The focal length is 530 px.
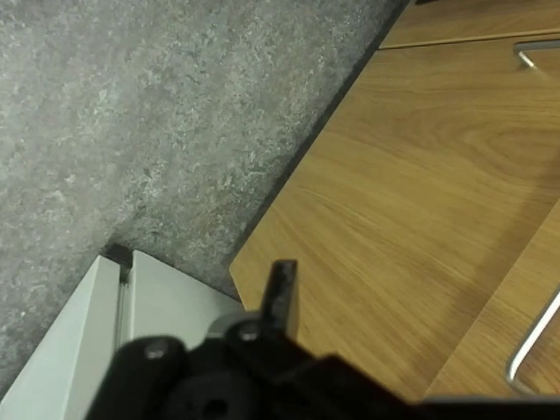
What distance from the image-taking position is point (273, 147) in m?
1.025

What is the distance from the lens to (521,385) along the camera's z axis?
0.295 metres

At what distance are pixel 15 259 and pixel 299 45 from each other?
0.624m

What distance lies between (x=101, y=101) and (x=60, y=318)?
0.362 metres

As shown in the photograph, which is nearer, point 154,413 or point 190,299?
point 154,413

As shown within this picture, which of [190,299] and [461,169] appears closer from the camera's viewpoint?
[461,169]

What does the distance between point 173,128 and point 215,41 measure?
0.563 ft

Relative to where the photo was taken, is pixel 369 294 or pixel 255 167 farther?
pixel 255 167

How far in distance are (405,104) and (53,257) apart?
66.8 cm

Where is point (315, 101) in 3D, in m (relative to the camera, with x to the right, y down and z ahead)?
(0.069, -0.208, 1.021)

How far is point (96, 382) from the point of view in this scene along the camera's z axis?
55.6 centimetres

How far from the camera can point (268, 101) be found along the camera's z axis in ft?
3.287

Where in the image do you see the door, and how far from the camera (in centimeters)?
[450,165], 51.8 centimeters

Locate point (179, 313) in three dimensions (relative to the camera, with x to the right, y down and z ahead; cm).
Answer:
(-15.0, 15.6, 82.7)

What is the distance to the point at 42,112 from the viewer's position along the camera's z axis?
921mm

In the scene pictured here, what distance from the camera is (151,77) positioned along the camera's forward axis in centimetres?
94.7

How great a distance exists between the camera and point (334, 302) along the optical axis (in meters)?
0.563

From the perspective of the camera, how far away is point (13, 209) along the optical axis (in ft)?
3.107
